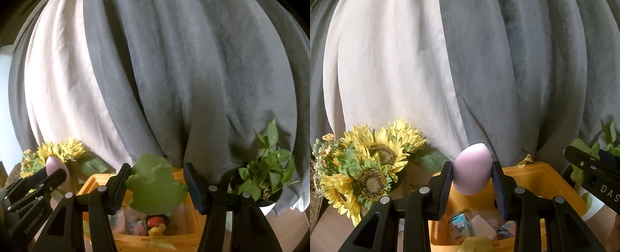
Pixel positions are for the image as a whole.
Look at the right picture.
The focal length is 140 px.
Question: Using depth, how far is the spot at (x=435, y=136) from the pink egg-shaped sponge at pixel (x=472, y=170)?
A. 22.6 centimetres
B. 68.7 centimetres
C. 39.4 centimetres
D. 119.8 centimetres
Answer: A. 22.6 centimetres

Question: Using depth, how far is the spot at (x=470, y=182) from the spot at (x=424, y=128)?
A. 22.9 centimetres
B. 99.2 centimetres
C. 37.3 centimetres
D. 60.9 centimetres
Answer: A. 22.9 centimetres

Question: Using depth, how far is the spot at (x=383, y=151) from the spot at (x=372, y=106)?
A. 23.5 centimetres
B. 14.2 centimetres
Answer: B. 14.2 centimetres

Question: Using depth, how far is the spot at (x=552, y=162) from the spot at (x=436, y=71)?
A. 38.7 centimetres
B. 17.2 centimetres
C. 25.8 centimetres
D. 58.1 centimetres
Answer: A. 38.7 centimetres

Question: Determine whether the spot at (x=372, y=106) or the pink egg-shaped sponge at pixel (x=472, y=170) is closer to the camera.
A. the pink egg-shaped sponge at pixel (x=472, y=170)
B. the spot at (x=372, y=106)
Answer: A. the pink egg-shaped sponge at pixel (x=472, y=170)

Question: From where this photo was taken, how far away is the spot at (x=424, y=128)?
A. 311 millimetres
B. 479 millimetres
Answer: A. 311 millimetres

